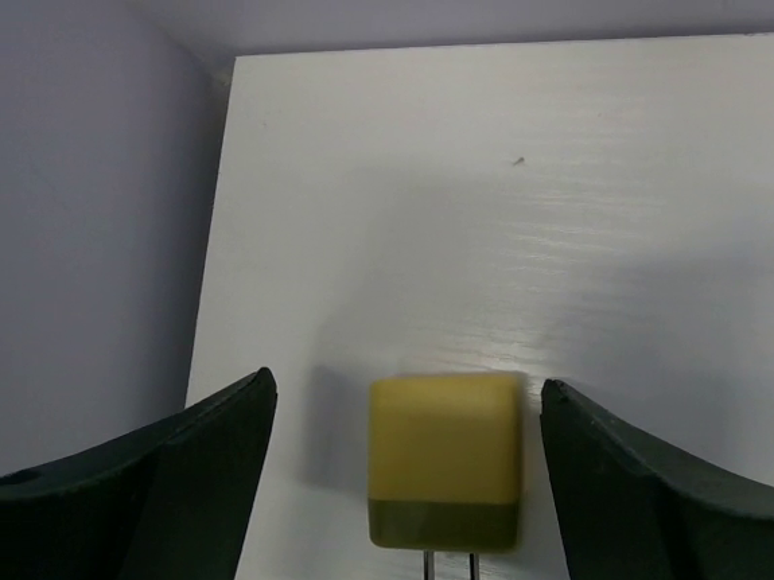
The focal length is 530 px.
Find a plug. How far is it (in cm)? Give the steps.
Pixel: (444, 459)
Edges: (368, 487), (521, 487)
Size in the image = 521 - 368 = 153 px
Physical size: about 4.0 cm
Depth = focal length * physical size / size in the image = 530 * 4.0 / 153 = 13.9 cm
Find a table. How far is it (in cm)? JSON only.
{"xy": [606, 202], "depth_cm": 15.4}
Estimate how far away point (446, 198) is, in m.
0.168
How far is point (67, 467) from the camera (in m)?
0.082
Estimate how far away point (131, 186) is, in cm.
17.9
